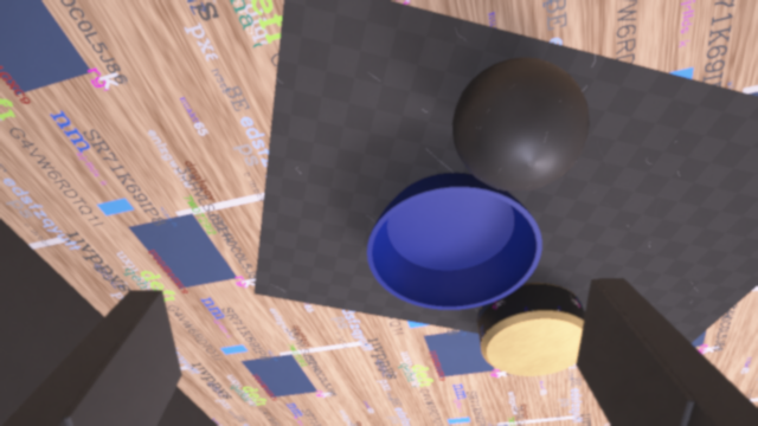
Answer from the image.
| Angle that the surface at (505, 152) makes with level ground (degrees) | 23 |
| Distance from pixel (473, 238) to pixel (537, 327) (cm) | 8.4 |
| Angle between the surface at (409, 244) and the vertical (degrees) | 90 |
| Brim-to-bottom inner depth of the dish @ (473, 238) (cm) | 2.7 |
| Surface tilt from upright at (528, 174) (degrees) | 77 |
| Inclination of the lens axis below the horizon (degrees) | 49 |
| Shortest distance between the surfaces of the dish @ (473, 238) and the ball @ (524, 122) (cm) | 1.2 |
